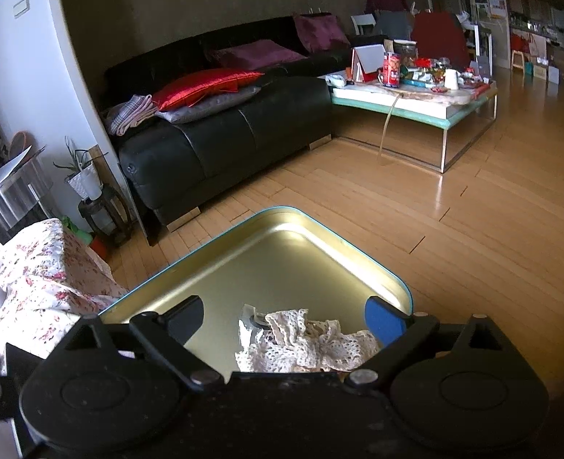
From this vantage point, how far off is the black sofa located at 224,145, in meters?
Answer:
0.952 m
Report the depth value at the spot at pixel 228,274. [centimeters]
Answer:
27.2 cm
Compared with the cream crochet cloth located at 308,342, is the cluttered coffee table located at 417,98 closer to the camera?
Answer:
no
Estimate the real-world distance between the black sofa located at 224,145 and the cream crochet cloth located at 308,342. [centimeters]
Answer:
90.2 cm
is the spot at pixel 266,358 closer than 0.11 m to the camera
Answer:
no
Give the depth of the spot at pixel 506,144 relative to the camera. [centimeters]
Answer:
99.6 cm
